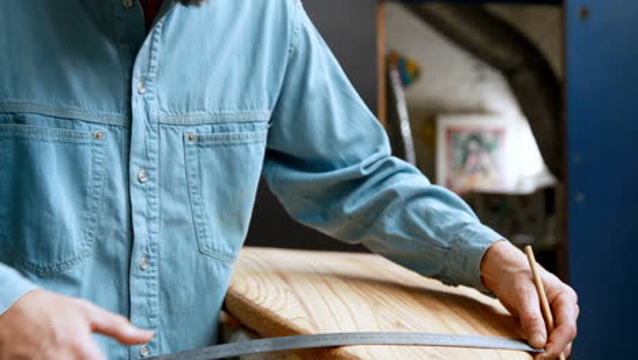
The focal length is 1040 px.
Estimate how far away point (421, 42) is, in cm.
452.4
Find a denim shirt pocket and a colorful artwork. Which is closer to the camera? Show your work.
Denim shirt pocket: pixel (224, 184), depth ≈ 113.6 cm
Colorful artwork: pixel (472, 153), depth ≈ 469.4 cm
Compare the depths: 113.6 < 469.4
Closer to the camera: denim shirt pocket
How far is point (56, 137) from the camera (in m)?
1.05
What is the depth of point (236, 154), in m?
1.14
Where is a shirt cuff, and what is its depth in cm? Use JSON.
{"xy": [471, 255], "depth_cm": 108.6}
